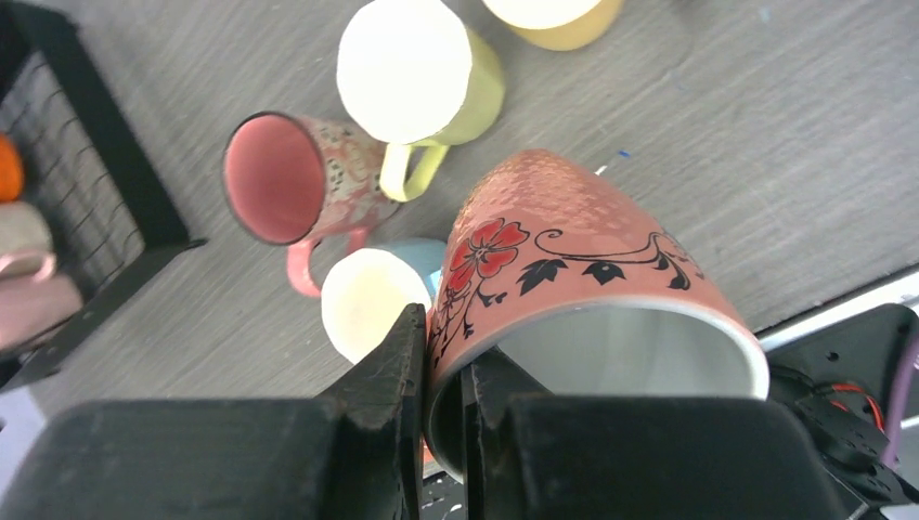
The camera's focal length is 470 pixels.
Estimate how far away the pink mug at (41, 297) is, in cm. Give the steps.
Real size ≈ 10.0 cm
Opposite edges: (41, 250), (41, 338)
Size in the image = 338 - 250 = 88 px
Depth = focal length · real size / size in the image = 470 · 10.0 / 88 = 53.4 cm
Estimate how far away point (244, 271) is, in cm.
48.2
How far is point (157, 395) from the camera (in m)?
0.572
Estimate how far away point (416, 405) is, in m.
0.087
